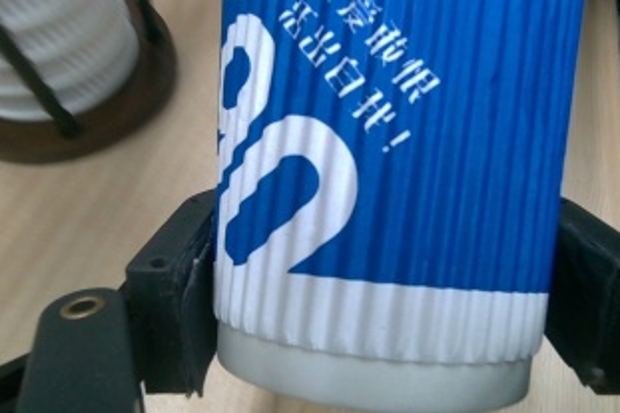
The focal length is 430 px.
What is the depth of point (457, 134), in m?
0.055
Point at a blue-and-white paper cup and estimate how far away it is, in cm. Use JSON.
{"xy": [399, 52], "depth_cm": 5.5}
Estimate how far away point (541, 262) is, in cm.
6.2
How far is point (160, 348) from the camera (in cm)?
6.7
